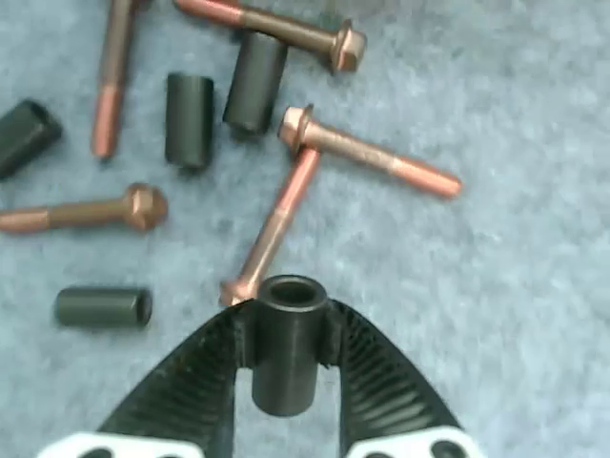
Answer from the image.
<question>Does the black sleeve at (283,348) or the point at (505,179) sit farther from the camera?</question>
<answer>the point at (505,179)</answer>
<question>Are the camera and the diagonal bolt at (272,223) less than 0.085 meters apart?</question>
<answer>nope</answer>
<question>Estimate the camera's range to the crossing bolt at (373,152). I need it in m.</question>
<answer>0.167 meters</answer>
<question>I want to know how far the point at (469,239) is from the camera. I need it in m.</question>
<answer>0.177 meters</answer>
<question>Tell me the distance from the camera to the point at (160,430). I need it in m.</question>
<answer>0.078 meters</answer>
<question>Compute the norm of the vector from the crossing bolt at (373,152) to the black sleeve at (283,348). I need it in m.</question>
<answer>0.087 meters</answer>
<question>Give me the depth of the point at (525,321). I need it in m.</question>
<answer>0.181 meters</answer>
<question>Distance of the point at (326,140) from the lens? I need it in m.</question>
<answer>0.167 meters</answer>
